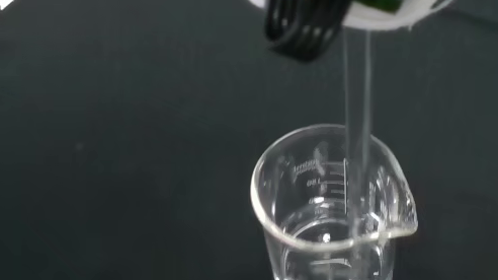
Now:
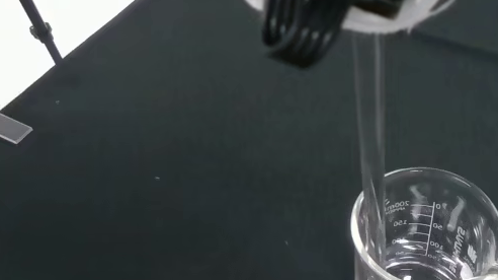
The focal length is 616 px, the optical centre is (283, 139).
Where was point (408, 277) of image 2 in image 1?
[327, 236]
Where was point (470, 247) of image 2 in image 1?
[381, 202]
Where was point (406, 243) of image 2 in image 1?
[322, 202]
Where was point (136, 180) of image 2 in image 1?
[59, 150]
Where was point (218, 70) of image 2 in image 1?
[146, 33]
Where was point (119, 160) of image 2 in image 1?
[42, 131]
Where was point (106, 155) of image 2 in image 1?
[29, 126]
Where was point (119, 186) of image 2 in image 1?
[42, 157]
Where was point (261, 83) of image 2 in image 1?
[190, 45]
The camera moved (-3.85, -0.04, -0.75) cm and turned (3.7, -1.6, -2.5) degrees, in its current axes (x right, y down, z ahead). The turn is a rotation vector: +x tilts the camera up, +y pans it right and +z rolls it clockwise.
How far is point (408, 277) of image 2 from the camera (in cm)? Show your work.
Match in image 1: (327, 236)
Lens distortion: small
Without the rotation = (327, 236) rotated by (-3.7, 1.6, 2.5) degrees = (340, 280)
Disparity in x = 340 - 408 = -68 px
Pixels from centre = 340 - 283 = 57 px
Depth = (focal length * move right - pixels from centre * move ahead) / disparity = (616 * (-3.85) - 57 * (-0.75)) / (-68) = (-2371.6 - (-42.75)) / (-68) = -2328.85 / (-68) = 34.2 cm
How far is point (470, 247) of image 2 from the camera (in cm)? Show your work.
Match in image 1: (381, 202)
Lens distortion: small
Without the rotation = (381, 202) rotated by (-3.7, 1.6, 2.5) degrees = (396, 248)
Disparity in x = 396 - 470 = -74 px
Pixels from centre = 396 - 283 = 113 px
Depth = (focal length * move right - pixels from centre * move ahead) / disparity = (616 * (-3.85) - 113 * (-0.75)) / (-74) = (-2371.6 - (-84.75)) / (-74) = -2286.85 / (-74) = 30.9 cm
